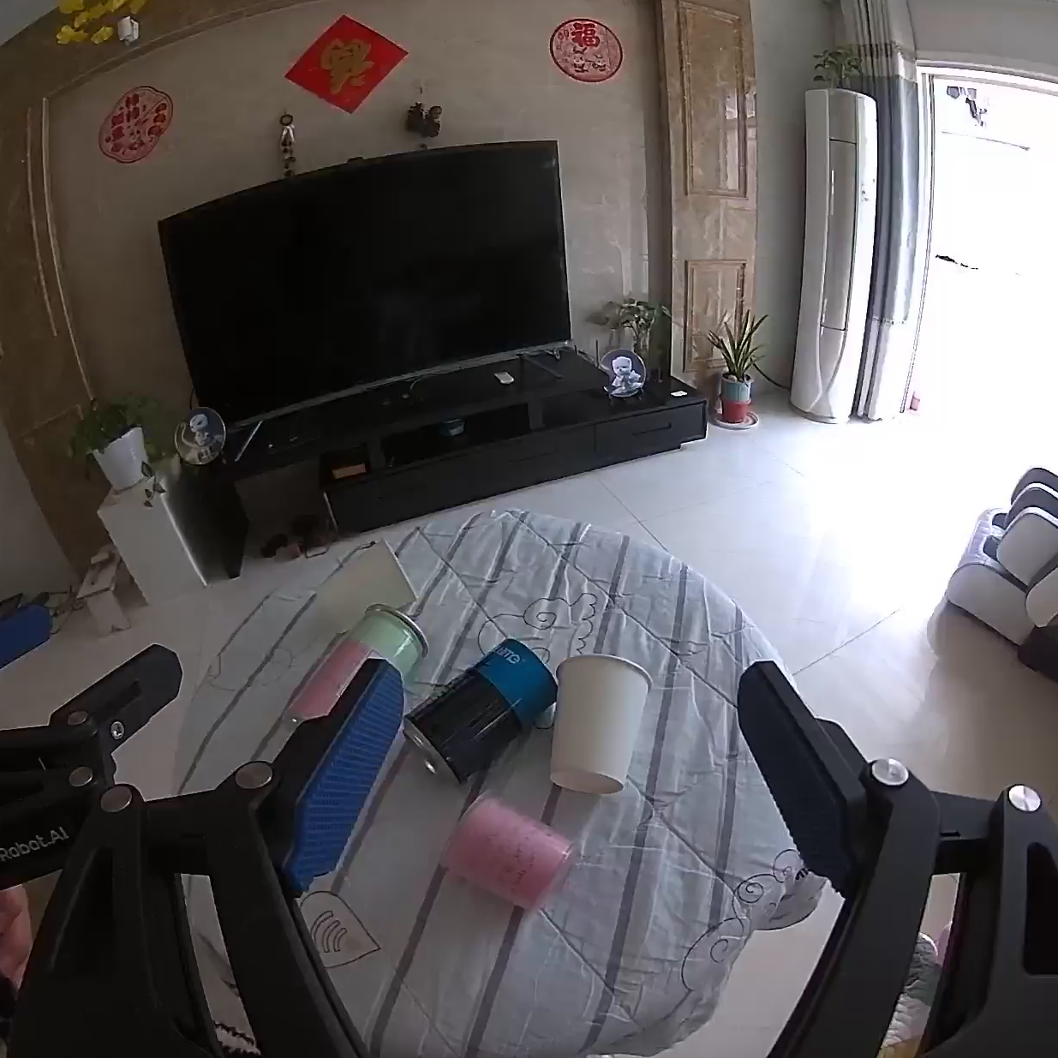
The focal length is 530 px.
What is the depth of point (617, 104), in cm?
164.2
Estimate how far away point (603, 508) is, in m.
1.904
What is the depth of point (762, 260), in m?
2.269
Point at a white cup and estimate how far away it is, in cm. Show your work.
Position in the image: (603, 692)
Endpoints: (556, 716), (639, 731)
Size in pixels = √((639 − 556)² + (731 − 716)²) = 84 px
Physical size ≈ 5.9 cm
Depth = focal length × physical size ÷ size in pixels = 530 × 5.9 ÷ 84 = 37.2 cm
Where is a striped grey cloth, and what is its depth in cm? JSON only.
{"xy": [689, 863], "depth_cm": 30.3}
